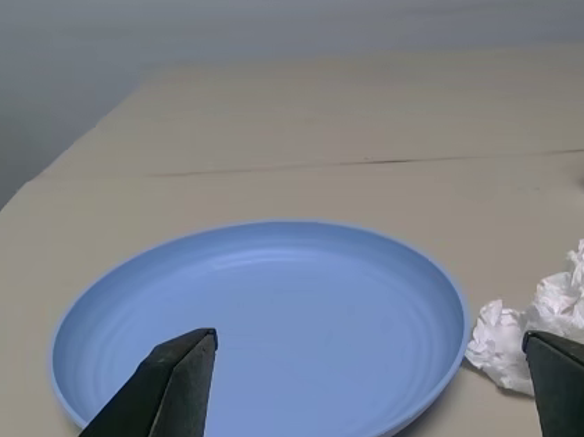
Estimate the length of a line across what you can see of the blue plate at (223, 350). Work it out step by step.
Physical size ≈ 18.2 cm
Opposite edges: (52, 350), (464, 350)
Apparent size = 464 − 52 = 412 px
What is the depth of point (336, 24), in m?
1.305
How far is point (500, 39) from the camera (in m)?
1.316
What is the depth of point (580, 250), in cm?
25.1
